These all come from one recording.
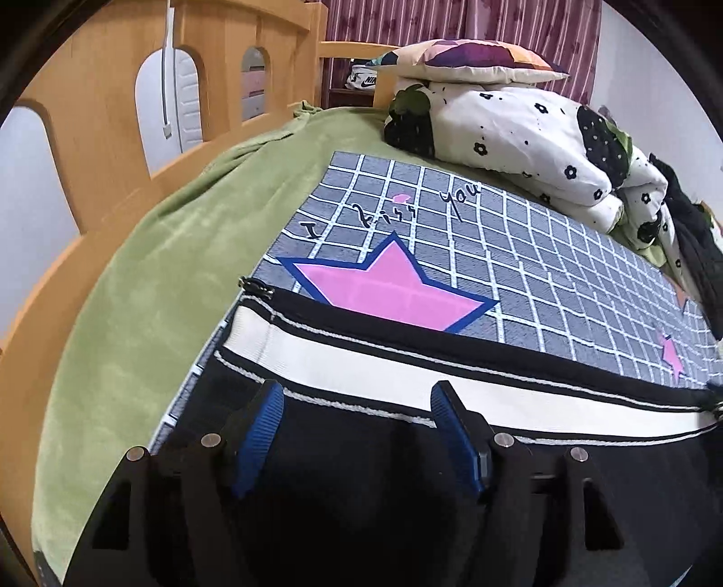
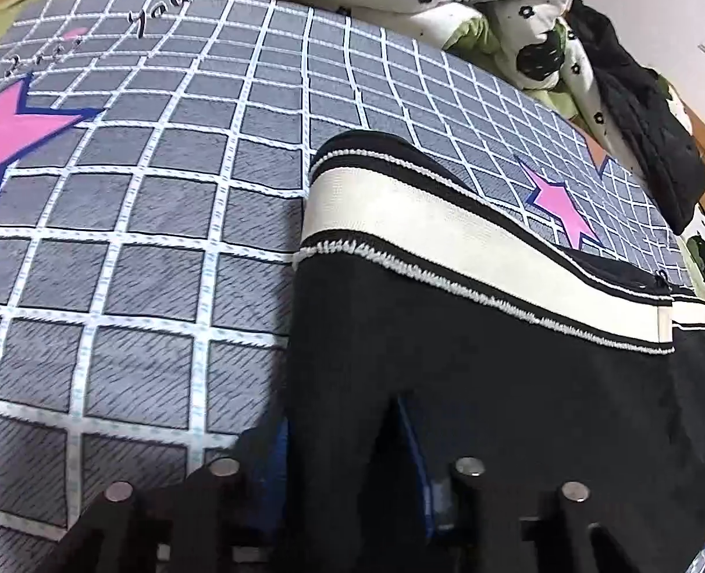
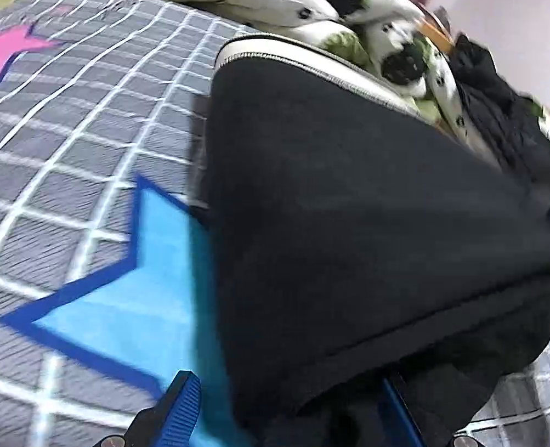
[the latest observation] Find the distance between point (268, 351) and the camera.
about 94 mm

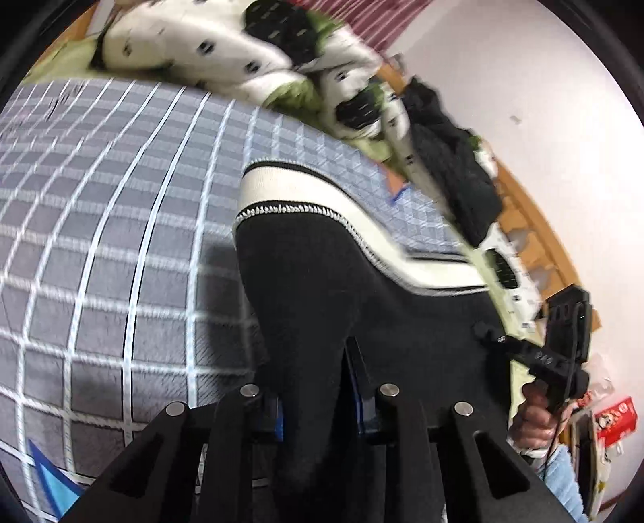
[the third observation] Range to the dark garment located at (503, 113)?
about 765 mm

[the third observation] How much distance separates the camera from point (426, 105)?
about 759 mm

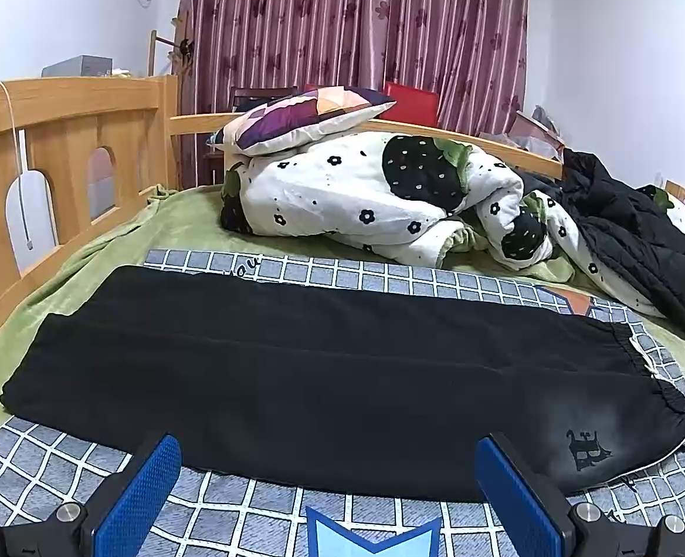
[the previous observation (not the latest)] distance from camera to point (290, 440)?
about 79 mm

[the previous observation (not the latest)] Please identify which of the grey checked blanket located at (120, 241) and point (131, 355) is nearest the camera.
point (131, 355)

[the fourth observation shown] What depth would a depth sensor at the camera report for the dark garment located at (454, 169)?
about 611 mm

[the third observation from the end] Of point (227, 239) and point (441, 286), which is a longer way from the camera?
point (227, 239)

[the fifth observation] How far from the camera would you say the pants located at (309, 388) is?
about 346 mm

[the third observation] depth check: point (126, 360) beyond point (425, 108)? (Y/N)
N

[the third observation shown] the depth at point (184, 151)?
about 207 mm

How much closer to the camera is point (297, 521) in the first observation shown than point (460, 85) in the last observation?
2011 mm

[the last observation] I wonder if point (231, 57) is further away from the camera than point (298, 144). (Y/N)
Y

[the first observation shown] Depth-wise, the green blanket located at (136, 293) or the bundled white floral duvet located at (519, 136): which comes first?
the green blanket

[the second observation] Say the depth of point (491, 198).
about 240 mm

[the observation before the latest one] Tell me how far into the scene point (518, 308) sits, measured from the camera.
about 711 mm

